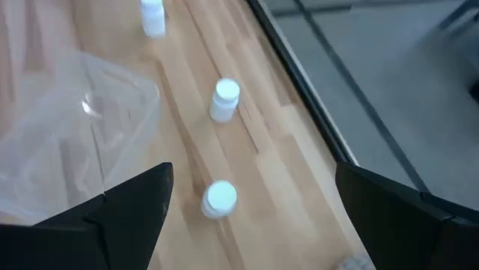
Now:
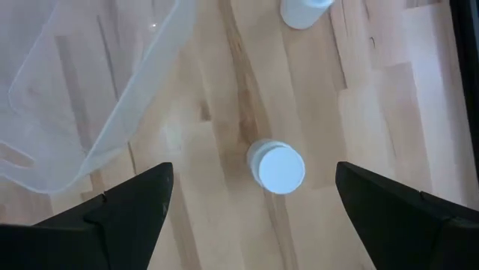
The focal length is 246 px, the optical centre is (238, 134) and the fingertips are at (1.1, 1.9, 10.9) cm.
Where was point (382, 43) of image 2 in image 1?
[273, 125]
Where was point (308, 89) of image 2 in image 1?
[235, 156]
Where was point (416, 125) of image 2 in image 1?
[308, 170]
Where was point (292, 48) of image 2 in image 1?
[220, 134]
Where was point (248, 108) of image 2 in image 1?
[197, 172]
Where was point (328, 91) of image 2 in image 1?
[248, 156]
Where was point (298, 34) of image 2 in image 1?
[222, 125]
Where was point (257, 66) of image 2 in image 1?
[200, 146]
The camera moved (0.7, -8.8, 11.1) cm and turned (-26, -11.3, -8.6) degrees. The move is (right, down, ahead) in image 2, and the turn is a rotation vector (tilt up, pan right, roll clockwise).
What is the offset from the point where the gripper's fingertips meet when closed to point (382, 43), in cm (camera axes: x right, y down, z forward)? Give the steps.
In image 1: (273, 125)
Lens distortion: small
Without the rotation = (273, 125) rotated by (26, 11.3, 8.6) degrees = (344, 10)
Shift in x = 344 - 382 = -38 px
Pixels from centre = 344 - 238 = 106 px
Depth = (focal length * move right - pixels from centre * move ahead) / shift = (246 * 0.7 - 106 * 11.1) / (-38) = (172.2 - 1176.6) / (-38) = -1004.4 / (-38) = 26.4 cm
Right of the camera: about 15.7 cm
Down from the camera: about -9.9 cm
Offset = (right, down, depth) - fingertips = (15.7, -9.9, 26.4) - (1.1, 1.9, 10.9) = (14.6, -11.8, 15.5) cm
Between the fingers? no
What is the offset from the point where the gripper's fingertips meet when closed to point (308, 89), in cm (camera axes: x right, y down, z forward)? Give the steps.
In image 1: (235, 156)
Lens distortion: small
Without the rotation = (235, 156) rotated by (26, 11.3, 8.6) degrees = (292, 43)
Shift in y = 43 - 89 = -46 px
Pixels from centre = 43 - 134 = -91 px
Depth = (focal length * move down - pixels from centre * move ahead) / shift = (246 * (-8.8) - (-91) * 11.1) / (-46) = (-2164.8 - (-1010.1)) / (-46) = -1154.7 / (-46) = 25.1 cm
Right of the camera = (x - centre x) * depth / focal length = (308 - 238) * 25.1 / 246 = 7.1 cm
Down from the camera = (y - centre y) * depth / focal length = (89 - 134) * 25.1 / 246 = -4.6 cm
Offset = (right, down, depth) - fingertips = (7.1, -4.6, 25.1) - (1.1, 1.9, 10.9) = (6.0, -6.5, 14.2) cm
Between the fingers? no
